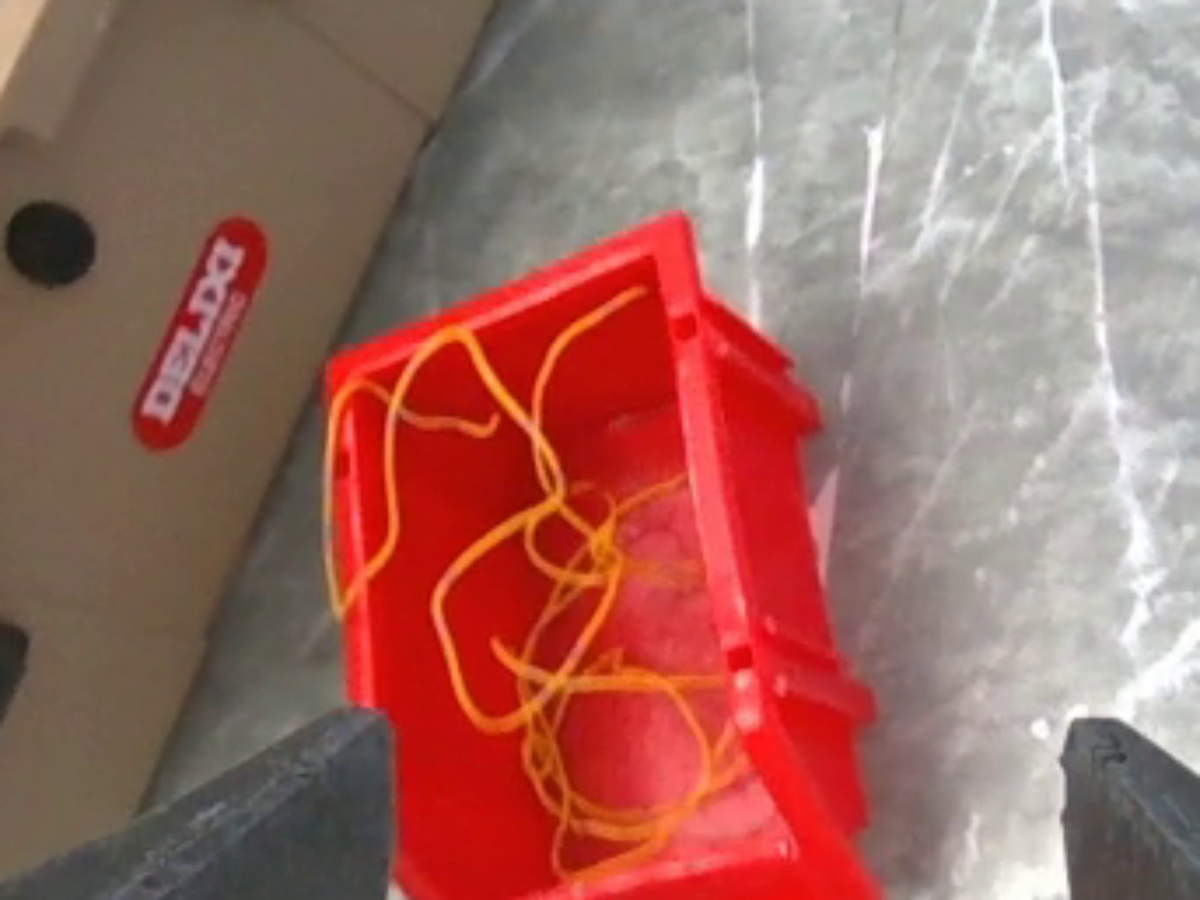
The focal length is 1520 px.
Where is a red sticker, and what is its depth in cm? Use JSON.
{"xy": [211, 313], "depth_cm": 48.2}
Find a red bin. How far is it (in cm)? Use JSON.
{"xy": [694, 744], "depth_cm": 43.9}
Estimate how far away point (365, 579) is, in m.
0.413
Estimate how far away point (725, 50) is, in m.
0.503
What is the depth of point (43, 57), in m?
0.384
